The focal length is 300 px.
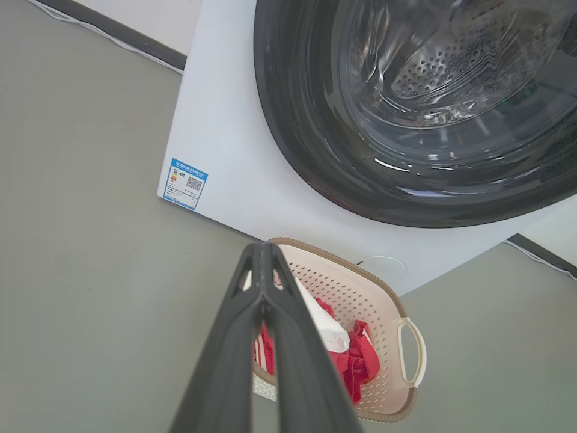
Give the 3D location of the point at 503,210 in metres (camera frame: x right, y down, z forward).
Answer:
(0.308, -0.009, 0.434)

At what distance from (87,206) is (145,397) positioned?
34.0cm

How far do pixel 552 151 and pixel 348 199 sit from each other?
26.6cm

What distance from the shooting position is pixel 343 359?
43.8cm

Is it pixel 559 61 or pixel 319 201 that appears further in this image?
pixel 319 201

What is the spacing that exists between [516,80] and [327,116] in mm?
247

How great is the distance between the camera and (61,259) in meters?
0.442

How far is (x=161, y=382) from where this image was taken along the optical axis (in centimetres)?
41.3

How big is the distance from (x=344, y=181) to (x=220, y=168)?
21.4 cm

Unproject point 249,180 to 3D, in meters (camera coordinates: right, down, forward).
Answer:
(-0.069, -0.065, 0.518)

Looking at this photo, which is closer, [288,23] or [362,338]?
[288,23]

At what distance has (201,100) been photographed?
0.423 meters

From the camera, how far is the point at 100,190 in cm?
53.8

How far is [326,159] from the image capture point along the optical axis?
17.03 inches

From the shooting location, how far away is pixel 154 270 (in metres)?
0.501

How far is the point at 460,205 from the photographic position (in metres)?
0.445

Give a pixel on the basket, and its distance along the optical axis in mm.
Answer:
(363, 289), 544 mm
